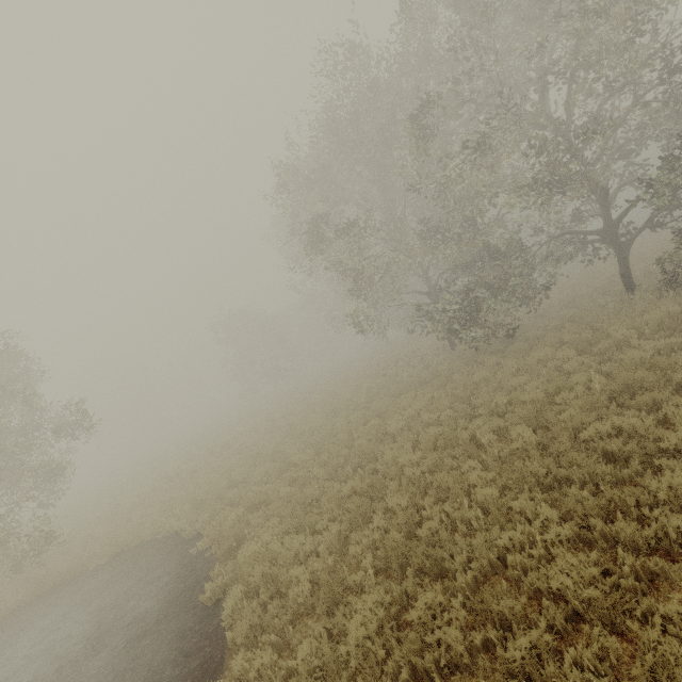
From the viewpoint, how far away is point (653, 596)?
409 centimetres

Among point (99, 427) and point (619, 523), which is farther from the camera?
point (99, 427)

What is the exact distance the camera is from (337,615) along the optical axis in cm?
540

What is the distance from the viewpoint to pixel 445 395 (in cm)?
1270

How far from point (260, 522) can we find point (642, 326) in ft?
44.8

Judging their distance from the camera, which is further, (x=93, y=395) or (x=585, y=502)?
(x=93, y=395)

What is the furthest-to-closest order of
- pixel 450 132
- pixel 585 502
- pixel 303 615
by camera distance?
pixel 450 132 → pixel 303 615 → pixel 585 502

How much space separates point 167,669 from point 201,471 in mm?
14981

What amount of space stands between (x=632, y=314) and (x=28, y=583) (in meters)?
26.2

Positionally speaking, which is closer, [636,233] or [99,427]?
[636,233]

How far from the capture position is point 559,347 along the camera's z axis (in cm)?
1345

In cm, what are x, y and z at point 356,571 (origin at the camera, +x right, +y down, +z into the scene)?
(28, 417, 616)

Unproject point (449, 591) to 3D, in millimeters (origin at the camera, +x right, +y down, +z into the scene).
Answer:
(1557, 3614, 4910)

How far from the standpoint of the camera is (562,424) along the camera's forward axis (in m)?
7.58

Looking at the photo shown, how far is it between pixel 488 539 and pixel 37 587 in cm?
1756

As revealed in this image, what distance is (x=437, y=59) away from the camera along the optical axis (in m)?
15.7

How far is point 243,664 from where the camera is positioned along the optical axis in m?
5.22

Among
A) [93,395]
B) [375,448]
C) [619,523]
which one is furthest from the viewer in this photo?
[93,395]

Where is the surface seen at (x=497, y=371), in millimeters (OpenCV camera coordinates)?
(6413, 1248, 14008)

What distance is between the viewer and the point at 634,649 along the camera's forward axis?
3689 millimetres

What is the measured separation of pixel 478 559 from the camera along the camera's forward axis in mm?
5262

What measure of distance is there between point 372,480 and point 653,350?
327 inches
